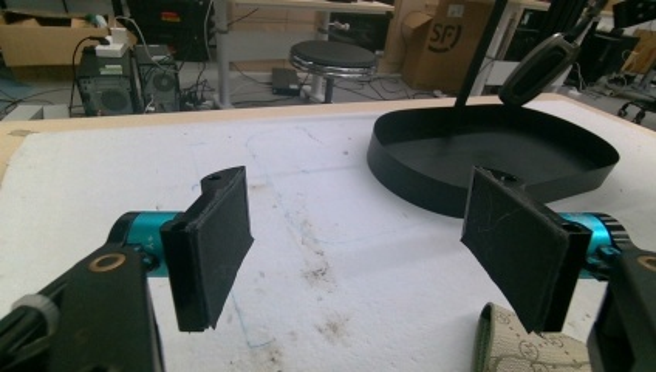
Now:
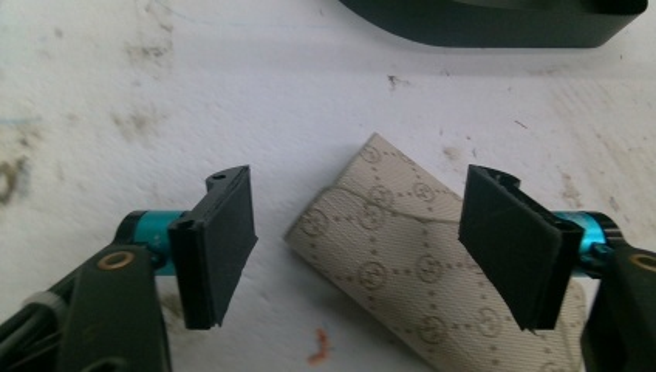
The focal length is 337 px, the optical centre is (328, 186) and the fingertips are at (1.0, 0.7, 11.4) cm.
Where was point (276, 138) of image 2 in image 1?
[422, 318]
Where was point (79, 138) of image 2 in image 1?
[303, 349]
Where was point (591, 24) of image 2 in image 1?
[590, 176]
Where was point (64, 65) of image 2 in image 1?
[273, 296]
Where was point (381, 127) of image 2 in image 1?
[487, 293]
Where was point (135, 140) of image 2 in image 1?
[336, 342]
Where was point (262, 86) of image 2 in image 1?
[395, 280]
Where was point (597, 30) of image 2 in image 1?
[595, 178]
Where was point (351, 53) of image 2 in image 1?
[439, 239]
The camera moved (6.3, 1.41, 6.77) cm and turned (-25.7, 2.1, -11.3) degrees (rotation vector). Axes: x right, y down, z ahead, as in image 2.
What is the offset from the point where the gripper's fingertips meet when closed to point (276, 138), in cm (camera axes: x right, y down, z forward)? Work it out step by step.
In image 1: (422, 318)
Lens distortion: small
Without the rotation = (422, 318) rotated by (25.7, -2.1, 11.3) degrees = (391, 174)
Shift in x = 391 - 276 = 115 px
Pixels from centre = 391 - 328 = 63 px
Depth = (focal length × move right - pixels from centre × move ahead) / shift = (337 × 6.3 - 63 × 6.77) / 115 = (2123.1 - 426.51) / 115 = 1696.59 / 115 = 14.8 cm
Right of the camera = (x - centre x) × depth / focal length = (276 - 328) × 14.8 / 337 = -2.3 cm
Down from the camera = (y - centre y) × depth / focal length = (138 - 186) × 14.8 / 337 = -2.1 cm
From the fingertips = (right, down, depth) - fingertips = (-2.3, -2.1, 14.8) - (1.0, 0.7, 11.4) = (-3.3, -2.8, 3.4) cm
Is that point where the fingertips would close? no
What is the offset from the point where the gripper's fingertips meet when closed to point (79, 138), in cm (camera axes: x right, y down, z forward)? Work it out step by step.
In image 1: (303, 349)
Lens distortion: small
Without the rotation = (303, 349) rotated by (25.7, -2.1, 11.3) degrees = (279, 180)
Shift in x = 279 - 79 = 200 px
Pixels from centre = 279 - 328 = -49 px
Depth = (focal length × move right - pixels from centre × move ahead) / shift = (337 × 6.3 - (-49) × 6.77) / 200 = (2123.1 - (-331.73)) / 200 = 2454.83 / 200 = 12.3 cm
Right of the camera = (x - centre x) × depth / focal length = (79 - 328) × 12.3 / 337 = -9.1 cm
Down from the camera = (y - centre y) × depth / focal length = (138 - 186) × 12.3 / 337 = -1.8 cm
From the fingertips = (right, down, depth) - fingertips = (-9.1, -1.8, 12.3) - (1.0, 0.7, 11.4) = (-10.1, -2.5, 0.9) cm
Is that point where the fingertips would close? no
